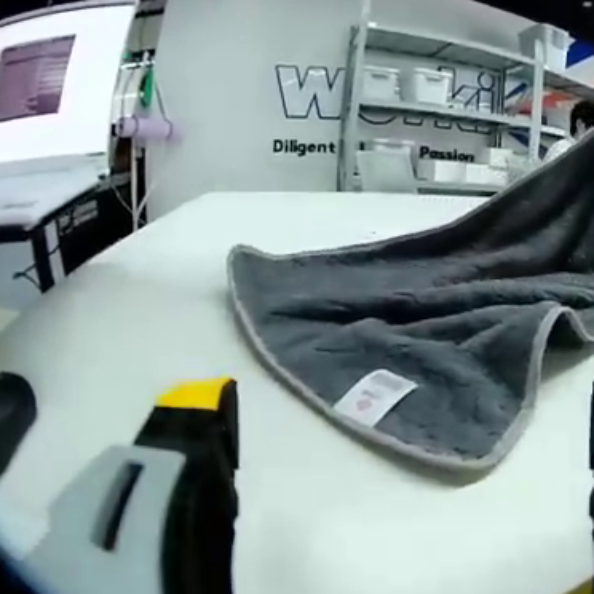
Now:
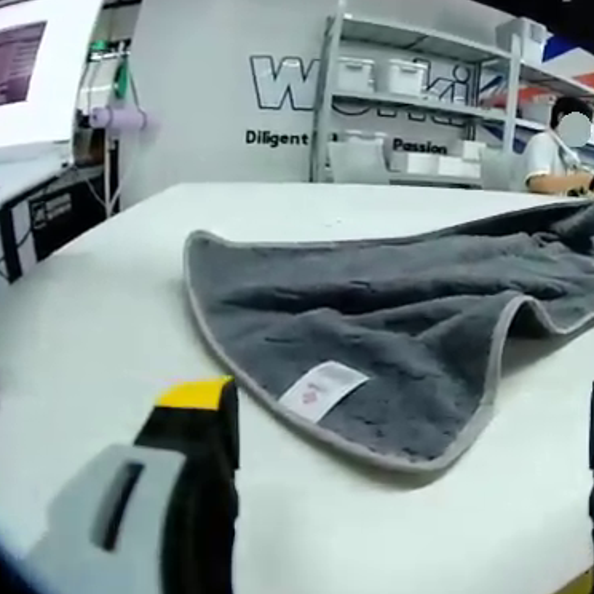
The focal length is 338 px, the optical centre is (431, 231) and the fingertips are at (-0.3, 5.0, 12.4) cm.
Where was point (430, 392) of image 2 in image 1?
[475, 397]
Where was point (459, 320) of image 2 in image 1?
[500, 329]
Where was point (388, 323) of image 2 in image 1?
[434, 332]
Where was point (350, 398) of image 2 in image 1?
[402, 404]
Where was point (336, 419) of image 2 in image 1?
[391, 423]
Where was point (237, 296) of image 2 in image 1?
[285, 307]
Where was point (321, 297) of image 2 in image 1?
[368, 308]
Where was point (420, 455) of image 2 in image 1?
[470, 455]
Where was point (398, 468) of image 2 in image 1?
[450, 467]
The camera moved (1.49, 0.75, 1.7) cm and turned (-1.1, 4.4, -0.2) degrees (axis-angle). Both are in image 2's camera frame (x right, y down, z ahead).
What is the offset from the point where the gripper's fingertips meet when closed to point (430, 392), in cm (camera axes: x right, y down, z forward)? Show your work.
Match in image 1: (475, 397)
Lens distortion: too large to triangulate
Depth by eye ~ 19.2 cm
Right of the camera ~ -0.1 cm
Down from the camera ~ 10.0 cm
From the fingertips = (right, down, depth) - fingertips = (-0.1, 10.0, 19.2) - (-0.3, 5.0, 12.4) = (0.2, 5.0, 6.8) cm
Would closing now pinch that exact spot? no
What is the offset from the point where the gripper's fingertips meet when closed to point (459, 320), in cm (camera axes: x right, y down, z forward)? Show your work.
Match in image 1: (500, 329)
Lens distortion: too large to triangulate
Depth by eye ~ 23.6 cm
Right of the camera ~ 2.0 cm
Down from the camera ~ 6.4 cm
From the fingertips = (right, down, depth) - fingertips = (2.0, 6.4, 23.6) - (-0.3, 5.0, 12.4) = (2.3, 1.4, 11.2) cm
Would closing now pinch that exact spot? no
